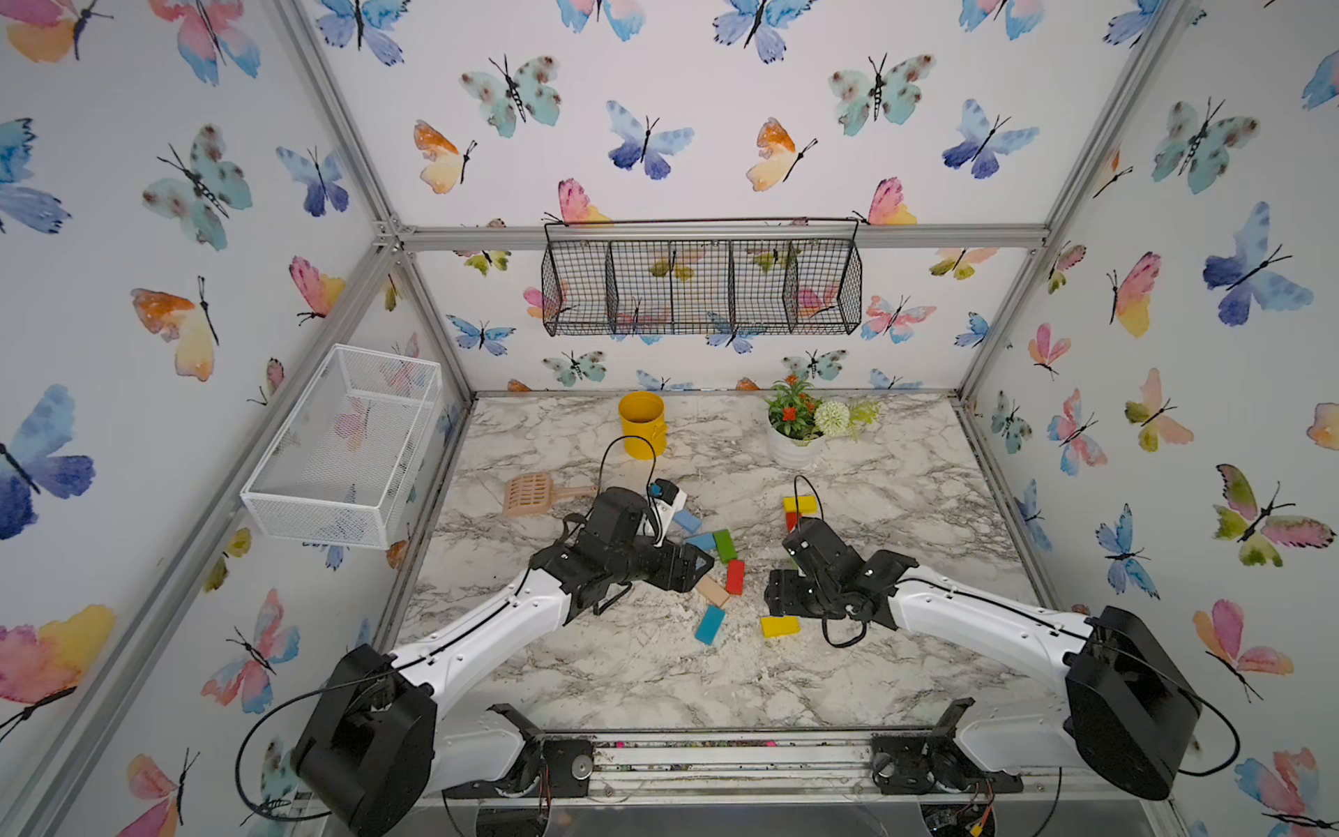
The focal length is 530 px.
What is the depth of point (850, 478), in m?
1.086
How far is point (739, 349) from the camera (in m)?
1.188
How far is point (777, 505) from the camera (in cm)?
104.3
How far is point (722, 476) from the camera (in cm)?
109.0
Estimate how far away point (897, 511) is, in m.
1.034
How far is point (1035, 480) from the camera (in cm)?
103.7
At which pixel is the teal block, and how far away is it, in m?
(709, 626), 0.890 m
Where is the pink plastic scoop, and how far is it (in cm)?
(526, 494), 103.7 cm
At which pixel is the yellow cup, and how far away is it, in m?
(644, 419), 1.057 m
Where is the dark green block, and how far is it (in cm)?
(726, 552), 97.6 cm
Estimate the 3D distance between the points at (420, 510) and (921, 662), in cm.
98.9
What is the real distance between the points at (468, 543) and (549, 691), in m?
0.324
